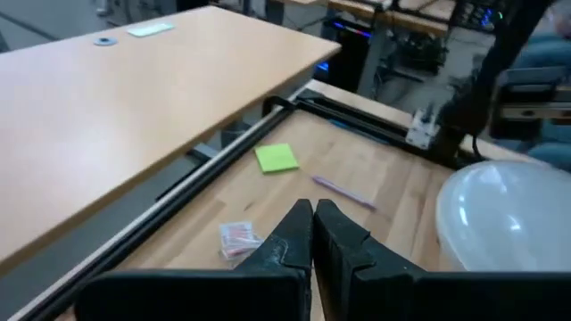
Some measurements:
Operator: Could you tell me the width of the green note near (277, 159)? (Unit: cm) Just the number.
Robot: 7.2
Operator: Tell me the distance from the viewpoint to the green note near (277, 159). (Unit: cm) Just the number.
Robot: 59.6
